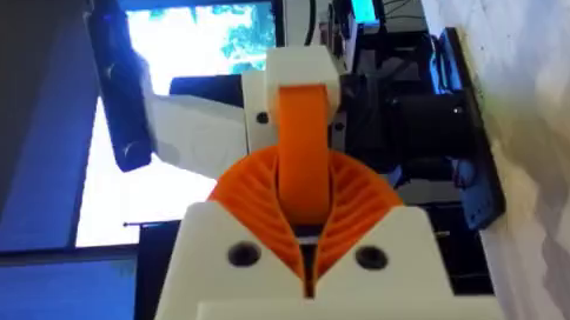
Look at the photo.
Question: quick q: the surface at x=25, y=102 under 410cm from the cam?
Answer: yes

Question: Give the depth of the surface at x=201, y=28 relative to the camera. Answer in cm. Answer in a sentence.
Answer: From where the picture was taken, the surface at x=201, y=28 is about 288.9cm away.

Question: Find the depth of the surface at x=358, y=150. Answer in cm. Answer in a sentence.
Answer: The surface at x=358, y=150 sits 37.7cm from the camera.

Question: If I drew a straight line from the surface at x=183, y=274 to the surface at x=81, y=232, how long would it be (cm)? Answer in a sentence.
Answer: The distance of the surface at x=183, y=274 from the surface at x=81, y=232 is about 262.7cm.

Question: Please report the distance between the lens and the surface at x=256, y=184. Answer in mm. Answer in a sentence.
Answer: The camera is separated from the surface at x=256, y=184 by 145mm.

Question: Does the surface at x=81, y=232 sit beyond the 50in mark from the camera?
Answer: yes

